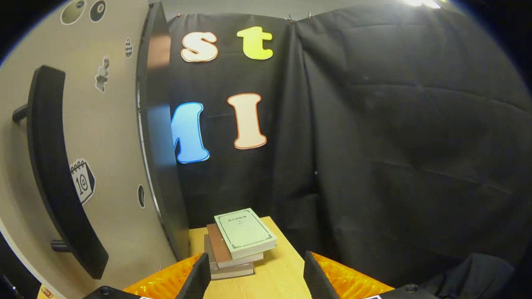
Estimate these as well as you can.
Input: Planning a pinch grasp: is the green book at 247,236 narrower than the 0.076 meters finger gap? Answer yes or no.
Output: No
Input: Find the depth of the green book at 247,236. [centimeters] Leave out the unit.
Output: 61.5
